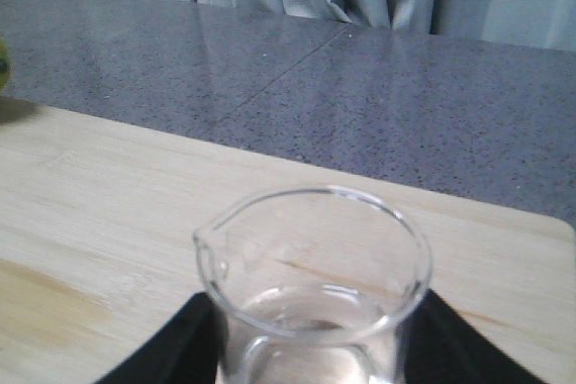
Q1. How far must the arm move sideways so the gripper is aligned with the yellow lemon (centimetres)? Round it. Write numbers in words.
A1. seventeen centimetres to the left

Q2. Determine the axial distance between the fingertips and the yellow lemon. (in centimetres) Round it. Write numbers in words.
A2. eighteen centimetres

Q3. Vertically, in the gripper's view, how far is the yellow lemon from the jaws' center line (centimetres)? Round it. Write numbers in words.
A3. four centimetres up

